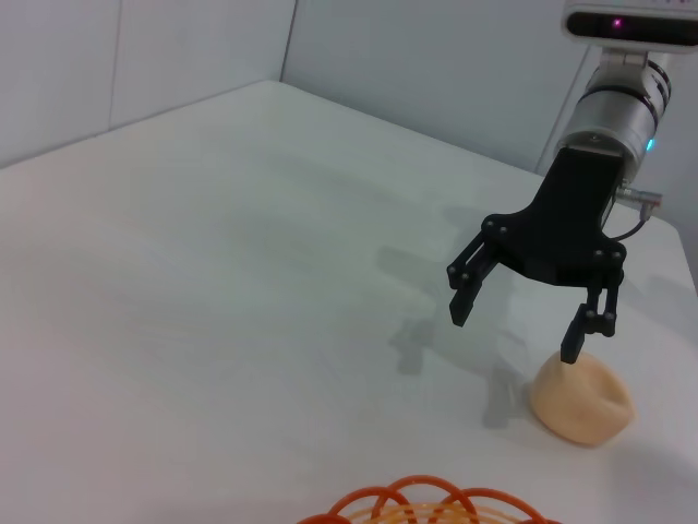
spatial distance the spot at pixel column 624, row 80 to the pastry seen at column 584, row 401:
0.219 m
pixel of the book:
not found
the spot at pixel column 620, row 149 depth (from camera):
0.431 m
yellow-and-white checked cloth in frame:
no
